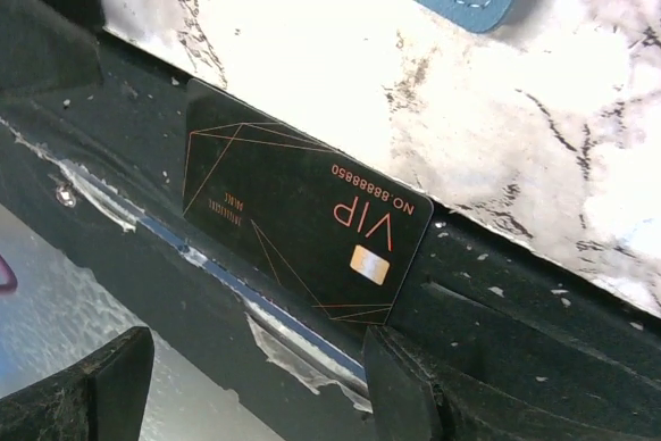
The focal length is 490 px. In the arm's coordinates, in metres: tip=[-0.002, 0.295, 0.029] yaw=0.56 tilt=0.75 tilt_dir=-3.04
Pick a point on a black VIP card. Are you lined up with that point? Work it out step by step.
Black VIP card: pixel (304, 210)
Spot straight below the gripper: (304, 304)
Offset right in the picture ~ 0.000 m
Offset up in the picture ~ 0.034 m
Picture right, in the arm's axes = (cos(yaw), sin(yaw)) = (cos(0.56), sin(0.56)) = (0.847, 0.531)
Picture up, in the arm's axes = (-sin(yaw), cos(yaw)) = (-0.531, 0.847)
Move = offset right * picture right + offset up * picture up = 0.000 * (0.847, 0.531) + 0.034 * (-0.531, 0.847) = (-0.018, 0.029) m
Target = tip + move = (-0.002, 0.295) + (-0.018, 0.029) = (-0.020, 0.324) m
Length of the move = sqrt((-0.018)**2 + 0.029**2) = 0.034 m
Lined up (within 0.02 m)? 0.034 >= 0.02, so no
